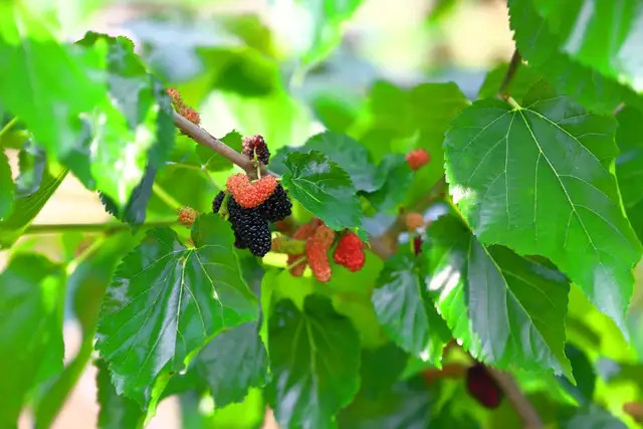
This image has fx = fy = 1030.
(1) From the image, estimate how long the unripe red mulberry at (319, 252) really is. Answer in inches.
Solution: Roughly 0.9in at its longest.
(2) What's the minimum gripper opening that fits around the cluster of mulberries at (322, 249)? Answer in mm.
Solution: My estimate is 32mm.
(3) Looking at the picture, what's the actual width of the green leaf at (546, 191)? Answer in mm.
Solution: Somewhere near 67mm.
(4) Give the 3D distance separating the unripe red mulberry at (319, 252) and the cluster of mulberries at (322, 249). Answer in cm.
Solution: Roughly 0.2cm.
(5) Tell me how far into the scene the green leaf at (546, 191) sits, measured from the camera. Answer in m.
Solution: The camera is 0.405m from the green leaf at (546, 191).
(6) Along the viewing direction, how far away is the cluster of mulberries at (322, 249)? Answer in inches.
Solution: Roughly 17.3in from the viewpoint.
